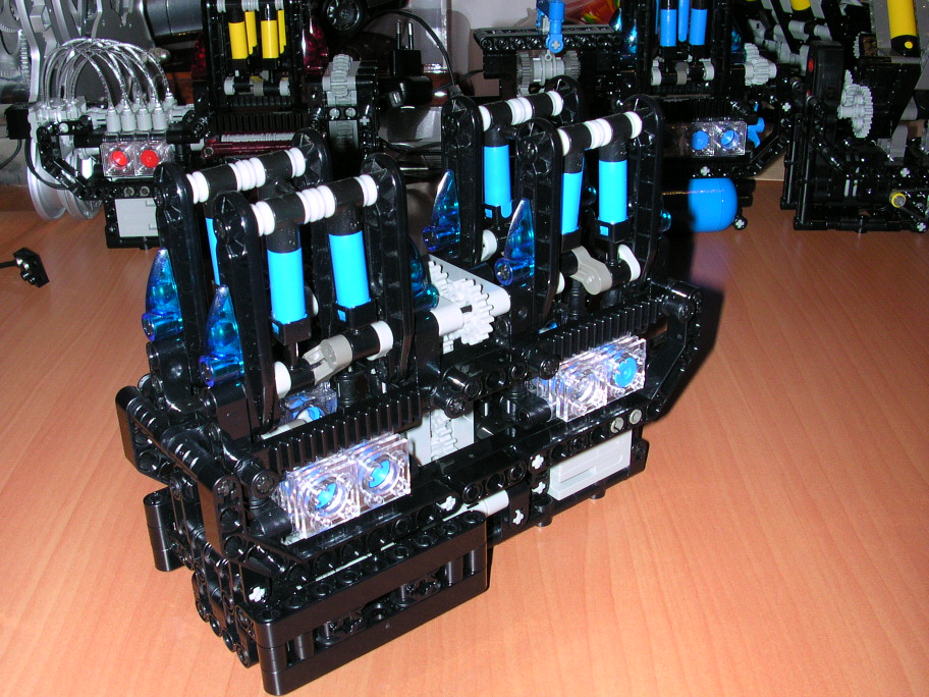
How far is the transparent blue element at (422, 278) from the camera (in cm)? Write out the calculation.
Edge pixels: (409, 236), (417, 312)
True size: about 1.9 cm
Size in pixels = sqrt((417 - 409)^2 + (312 - 236)^2) = 76 px
Focal length: about 1120 px
Distance = focal length * true size / size in pixels = 1120 * 1.9 / 76 = 28.0 cm
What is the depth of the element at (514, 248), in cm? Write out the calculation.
Edge pixels: (520, 200), (517, 282)
True size: about 2.2 cm
Size in pixels = sqrt((520 - 517)^2 + (282 - 200)^2) = 82 px
Distance = focal length * true size / size in pixels = 1120 * 2.2 / 82 = 30.0 cm
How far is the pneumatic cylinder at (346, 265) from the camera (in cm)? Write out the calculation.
Edge pixels: (342, 211), (354, 308)
True size: about 2.3 cm
Size in pixels = sqrt((354 - 342)^2 + (308 - 211)^2) = 98 px
Distance = focal length * true size / size in pixels = 1120 * 2.3 / 98 = 26.3 cm
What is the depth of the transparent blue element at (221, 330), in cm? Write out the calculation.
Edge pixels: (217, 287), (228, 381)
True size: about 2.1 cm
Size in pixels = sqrt((228 - 217)^2 + (381 - 287)^2) = 95 px
Distance = focal length * true size / size in pixels = 1120 * 2.1 / 95 = 24.8 cm
